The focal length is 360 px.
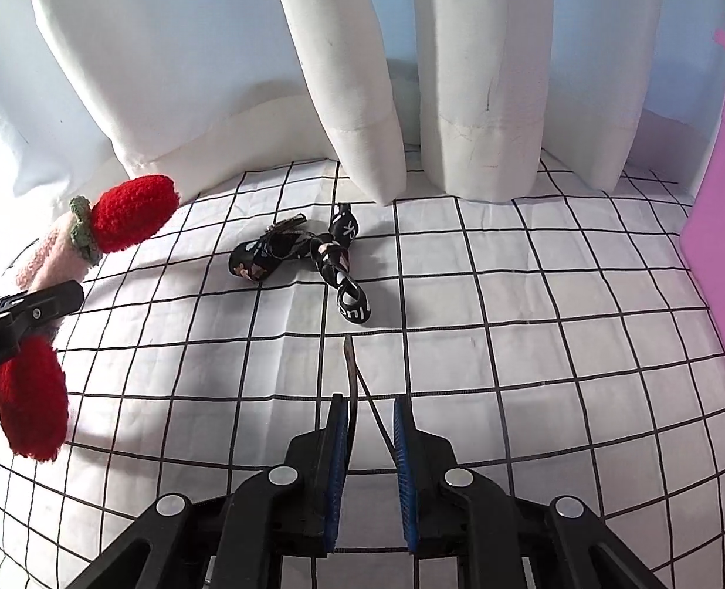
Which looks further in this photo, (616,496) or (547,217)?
(547,217)

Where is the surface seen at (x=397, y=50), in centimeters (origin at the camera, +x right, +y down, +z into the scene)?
(2.7, -20.3, 24.9)

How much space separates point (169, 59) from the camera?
21.1 centimetres

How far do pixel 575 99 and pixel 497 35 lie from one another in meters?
0.12

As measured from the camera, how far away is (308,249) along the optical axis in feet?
0.75

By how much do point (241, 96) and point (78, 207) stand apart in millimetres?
168

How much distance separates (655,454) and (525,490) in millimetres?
83

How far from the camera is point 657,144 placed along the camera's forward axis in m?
0.25

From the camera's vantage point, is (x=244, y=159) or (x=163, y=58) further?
(x=244, y=159)

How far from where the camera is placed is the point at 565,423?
0.16 meters

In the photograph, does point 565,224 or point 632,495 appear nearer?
point 632,495

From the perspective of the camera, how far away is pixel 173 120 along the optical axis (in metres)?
0.25

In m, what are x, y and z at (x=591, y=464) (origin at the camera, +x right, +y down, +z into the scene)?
(0.115, 0.083, 0.140)

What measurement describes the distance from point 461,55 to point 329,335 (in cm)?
18.4

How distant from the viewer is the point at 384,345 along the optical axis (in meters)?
0.20

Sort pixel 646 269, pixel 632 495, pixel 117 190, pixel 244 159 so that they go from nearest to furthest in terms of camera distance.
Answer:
pixel 632 495
pixel 117 190
pixel 646 269
pixel 244 159

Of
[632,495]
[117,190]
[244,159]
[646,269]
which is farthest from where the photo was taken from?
[244,159]

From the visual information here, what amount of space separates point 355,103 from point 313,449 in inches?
7.86

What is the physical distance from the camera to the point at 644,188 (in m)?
0.26

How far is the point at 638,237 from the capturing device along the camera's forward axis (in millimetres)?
226

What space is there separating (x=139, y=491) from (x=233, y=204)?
0.24m

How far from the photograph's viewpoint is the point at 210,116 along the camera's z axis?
0.27m

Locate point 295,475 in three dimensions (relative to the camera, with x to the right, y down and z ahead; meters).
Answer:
(-0.015, 0.040, 0.072)
